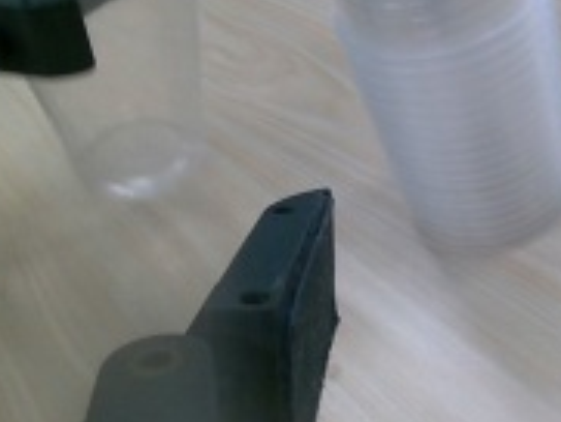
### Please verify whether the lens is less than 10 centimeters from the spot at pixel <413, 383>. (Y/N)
N

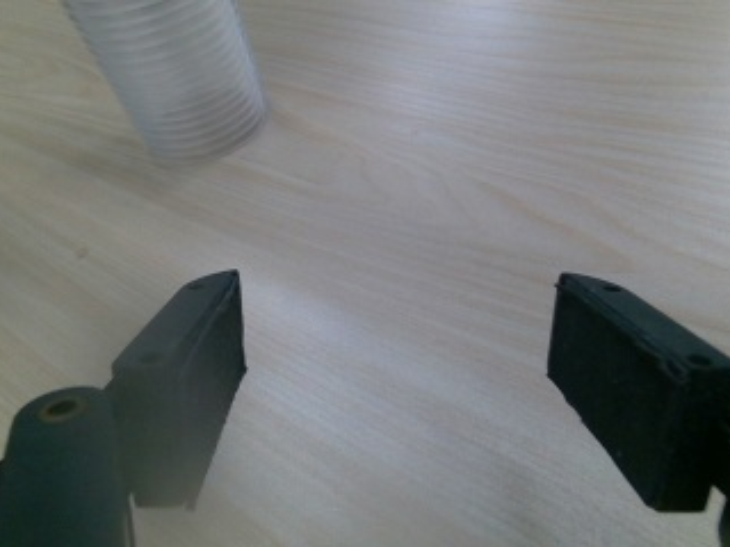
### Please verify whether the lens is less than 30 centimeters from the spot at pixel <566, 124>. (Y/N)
Y

